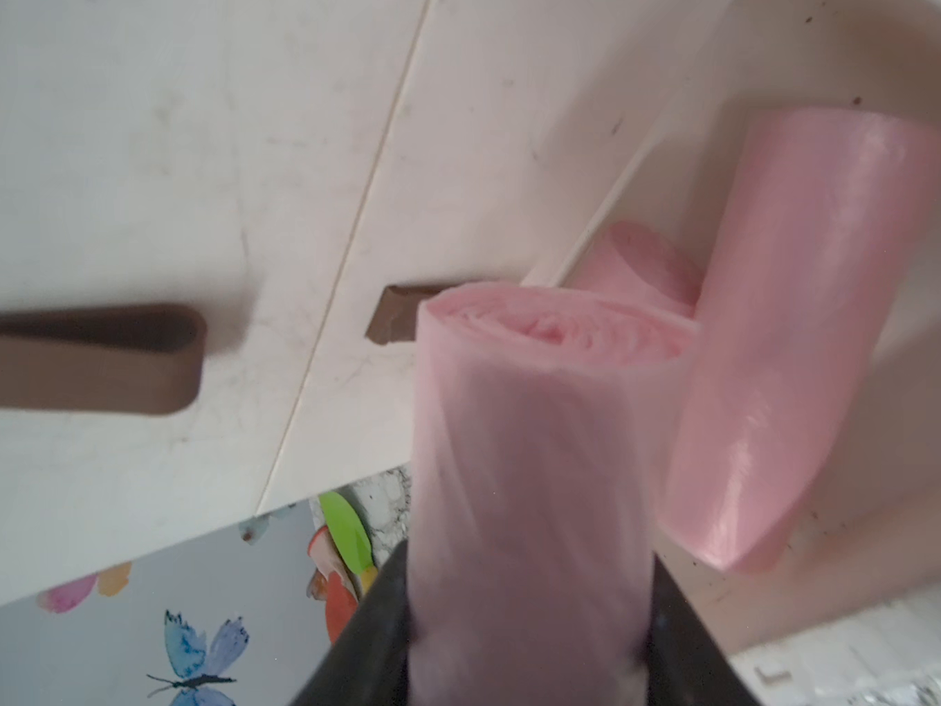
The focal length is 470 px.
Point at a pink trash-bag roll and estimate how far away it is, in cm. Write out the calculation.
Pixel: (839, 175)
Edges: (700, 559), (861, 111)
Size in pixels = sqrt((861 - 700)^2 + (559 - 111)^2) = 476 px
True size ≈ 13.0 cm
Depth = focal length * true size / size in pixels = 470 * 13.0 / 476 = 12.8 cm
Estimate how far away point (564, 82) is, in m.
0.104
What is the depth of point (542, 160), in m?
0.120
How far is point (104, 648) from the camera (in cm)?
49.5
